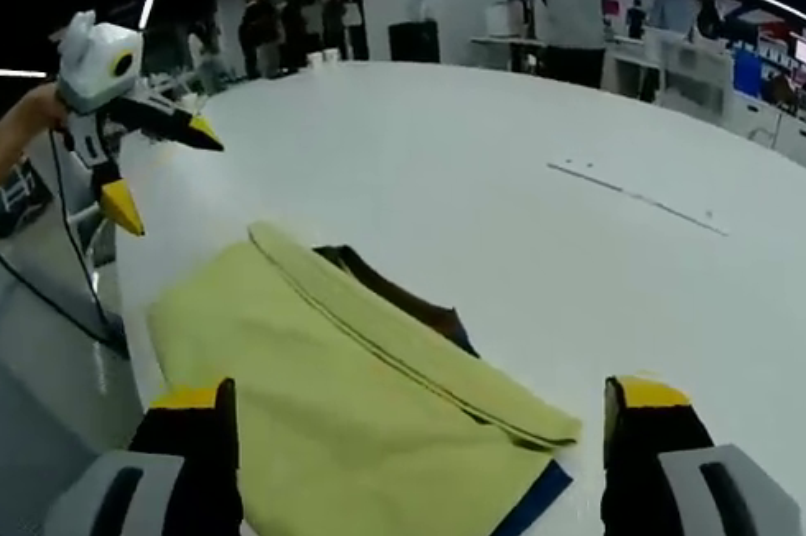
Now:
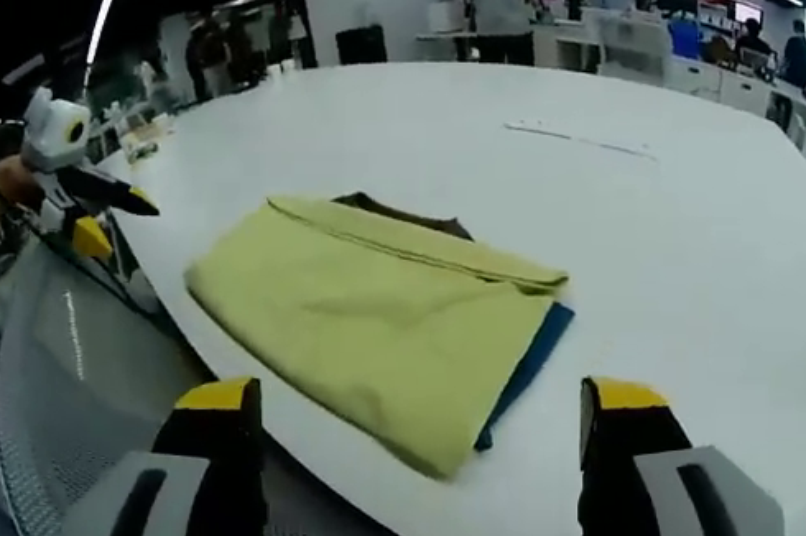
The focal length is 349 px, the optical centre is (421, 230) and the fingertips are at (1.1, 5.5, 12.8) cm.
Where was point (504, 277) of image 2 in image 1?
[496, 419]
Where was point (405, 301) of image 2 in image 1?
[370, 425]
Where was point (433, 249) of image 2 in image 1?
[415, 355]
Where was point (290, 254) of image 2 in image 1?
[252, 314]
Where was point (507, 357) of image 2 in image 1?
out of view
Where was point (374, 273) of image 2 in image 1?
[341, 371]
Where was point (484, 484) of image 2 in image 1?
out of view
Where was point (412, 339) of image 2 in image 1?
[367, 485]
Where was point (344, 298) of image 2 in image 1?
[300, 398]
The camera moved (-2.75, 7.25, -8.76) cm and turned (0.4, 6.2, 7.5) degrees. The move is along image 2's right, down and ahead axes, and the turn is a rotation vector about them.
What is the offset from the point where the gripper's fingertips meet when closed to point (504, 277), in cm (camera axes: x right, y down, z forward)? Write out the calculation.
Same point in image 1: (496, 419)
Lens distortion: too large to triangulate
Depth ≈ 28.0 cm
Right of the camera = (x − centre x) × depth / focal length = (504 − 421) × 28.0 / 349 = 6.7 cm
Down from the camera = (y − centre y) × depth / focal length = (277 − 230) × 28.0 / 349 = 3.8 cm
From the fingertips = (right, down, depth) − fingertips = (6.7, 3.8, 28.0) − (1.1, 5.5, 12.8) = (5.6, -1.7, 15.2) cm
Between the fingers? no
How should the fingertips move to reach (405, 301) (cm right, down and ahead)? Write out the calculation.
Same point in image 1: (370, 425)
Lens distortion: too large to triangulate
Depth ≈ 27.5 cm
Right of the camera = (x − centre x) × depth / focal length = (405 − 421) × 27.5 / 349 = -1.3 cm
Down from the camera = (y − centre y) × depth / focal length = (301 − 230) × 27.5 / 349 = 5.6 cm
From the fingertips = (right, down, depth) − fingertips = (-1.3, 5.6, 27.5) − (1.1, 5.5, 12.8) = (-2.4, 0.1, 14.7) cm
Between the fingers? no
